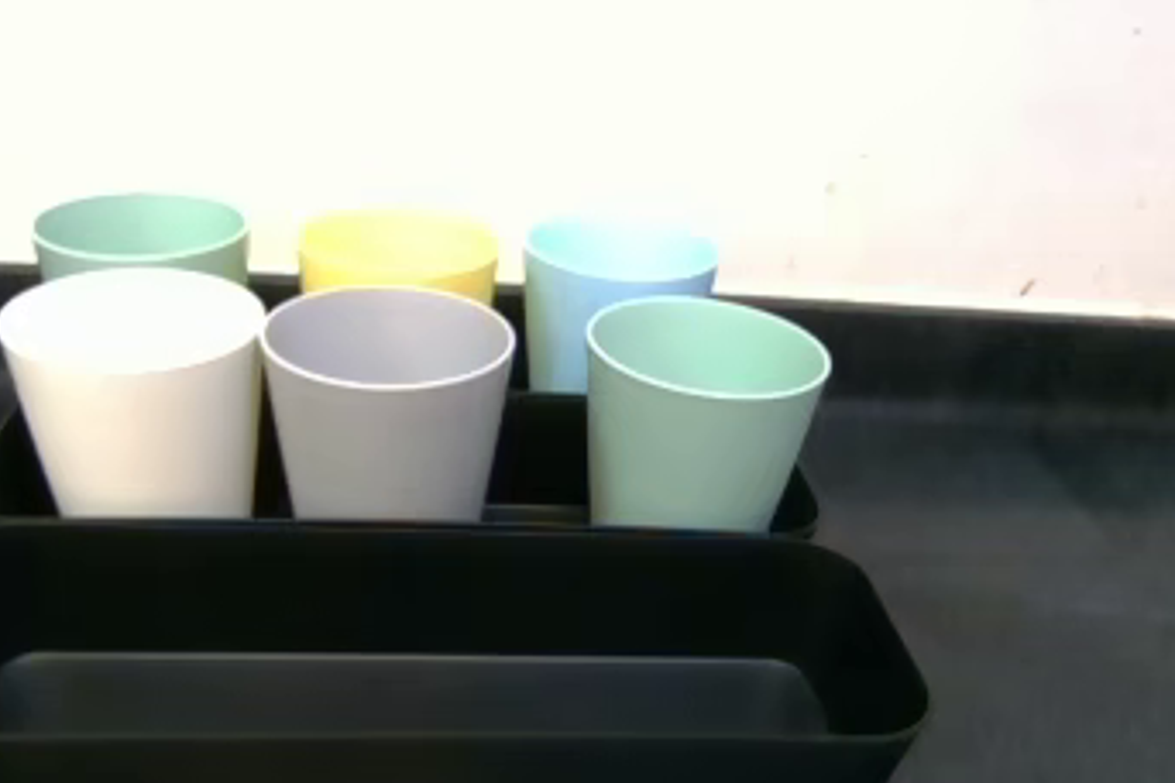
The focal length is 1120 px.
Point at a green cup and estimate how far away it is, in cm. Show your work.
Location: (706, 403)
Edges: (588, 408), (808, 418)
Span in the image = √((808 − 588)² + (418 − 408)²) = 220 px
Actual span ≈ 6.6 cm
Depth = focal length × actual span / span in the image = 1120 × 6.6 / 220 = 33.6 cm
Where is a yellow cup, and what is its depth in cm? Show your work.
Location: (438, 238)
Edges: (299, 246), (495, 261)
Span in the image = √((495 − 299)² + (261 − 246)²) = 197 px
Actual span ≈ 7.1 cm
Depth = focal length × actual span / span in the image = 1120 × 7.1 / 197 = 40.4 cm
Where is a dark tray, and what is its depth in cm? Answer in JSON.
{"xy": [211, 685], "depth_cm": 32.8}
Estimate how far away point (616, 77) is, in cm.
44.5
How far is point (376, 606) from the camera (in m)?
0.336
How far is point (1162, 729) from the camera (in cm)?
34.9
